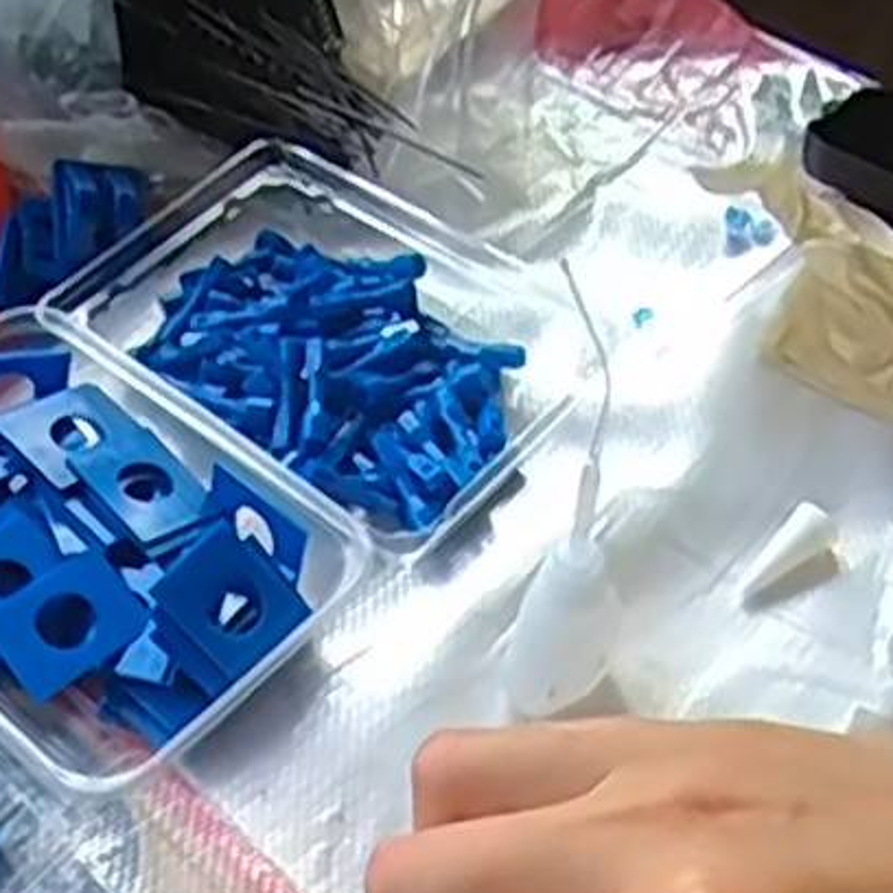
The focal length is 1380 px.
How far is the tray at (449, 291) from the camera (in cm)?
47.8
